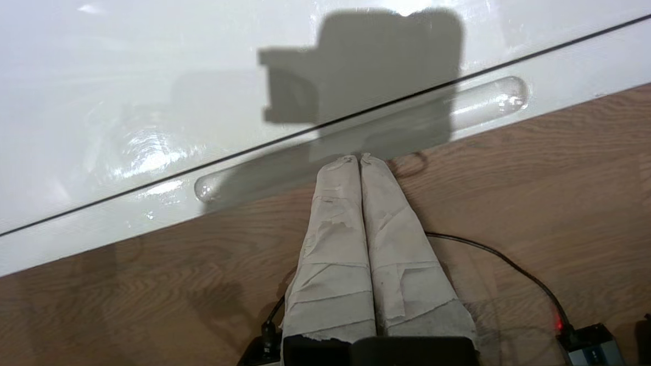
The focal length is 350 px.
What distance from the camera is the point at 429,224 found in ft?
2.49

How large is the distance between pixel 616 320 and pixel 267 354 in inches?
30.13

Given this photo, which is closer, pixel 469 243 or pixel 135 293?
pixel 469 243

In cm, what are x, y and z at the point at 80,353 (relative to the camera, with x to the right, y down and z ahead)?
(-73.3, 51.0, 104.7)

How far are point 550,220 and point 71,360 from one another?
1.36 metres

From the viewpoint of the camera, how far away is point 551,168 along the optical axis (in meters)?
0.69

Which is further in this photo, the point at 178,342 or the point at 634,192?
the point at 178,342

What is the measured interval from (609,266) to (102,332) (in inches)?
50.94

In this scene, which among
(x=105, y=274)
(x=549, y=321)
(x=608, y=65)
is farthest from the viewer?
(x=105, y=274)

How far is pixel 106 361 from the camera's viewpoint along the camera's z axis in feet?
3.41

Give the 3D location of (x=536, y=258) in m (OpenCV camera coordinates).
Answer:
(0.452, 0.162, 0.752)

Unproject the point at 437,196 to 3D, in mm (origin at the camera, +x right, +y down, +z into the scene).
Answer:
(232, 28, 738)

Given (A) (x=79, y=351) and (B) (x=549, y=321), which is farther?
(A) (x=79, y=351)

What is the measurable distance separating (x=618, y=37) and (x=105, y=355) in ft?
4.32

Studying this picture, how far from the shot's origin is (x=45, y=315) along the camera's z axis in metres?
1.02

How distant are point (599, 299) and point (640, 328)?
0.380 ft

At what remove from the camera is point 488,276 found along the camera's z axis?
0.78 meters

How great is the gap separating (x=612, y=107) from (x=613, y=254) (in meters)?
0.31

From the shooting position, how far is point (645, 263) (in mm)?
724

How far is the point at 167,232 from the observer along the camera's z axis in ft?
2.82

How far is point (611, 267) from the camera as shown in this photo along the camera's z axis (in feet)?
2.41

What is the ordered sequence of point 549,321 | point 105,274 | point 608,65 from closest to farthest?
point 608,65 → point 549,321 → point 105,274

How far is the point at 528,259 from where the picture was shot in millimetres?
755
